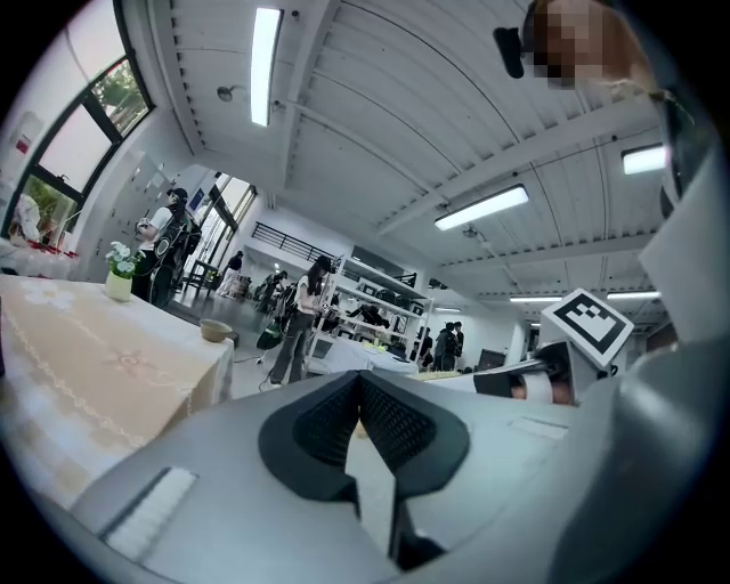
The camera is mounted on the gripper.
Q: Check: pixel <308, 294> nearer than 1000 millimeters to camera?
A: nope
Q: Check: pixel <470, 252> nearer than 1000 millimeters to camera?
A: nope
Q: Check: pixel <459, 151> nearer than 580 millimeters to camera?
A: nope
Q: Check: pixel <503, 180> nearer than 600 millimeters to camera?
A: nope
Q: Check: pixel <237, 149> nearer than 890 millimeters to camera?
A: nope
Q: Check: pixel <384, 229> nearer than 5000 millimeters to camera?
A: yep
